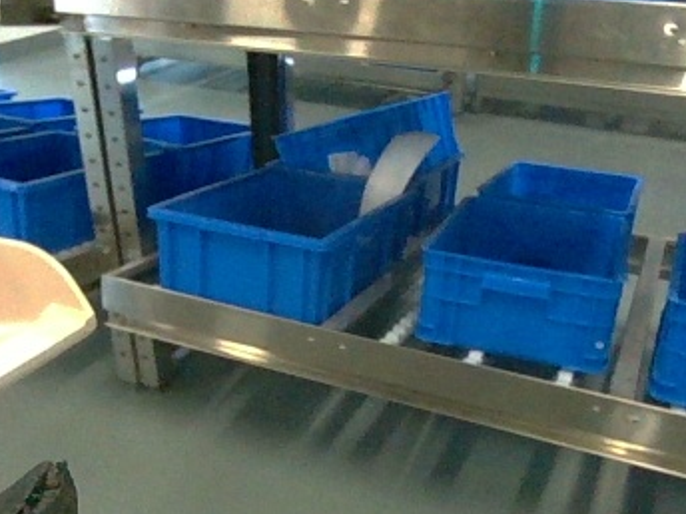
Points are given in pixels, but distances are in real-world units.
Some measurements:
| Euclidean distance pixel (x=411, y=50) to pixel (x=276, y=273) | 1.5 feet |
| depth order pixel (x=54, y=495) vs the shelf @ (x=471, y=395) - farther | the shelf @ (x=471, y=395) |
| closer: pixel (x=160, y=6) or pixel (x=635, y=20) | pixel (x=635, y=20) |
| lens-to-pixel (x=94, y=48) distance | 4.7 feet |
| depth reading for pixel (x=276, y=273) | 4.4 feet |
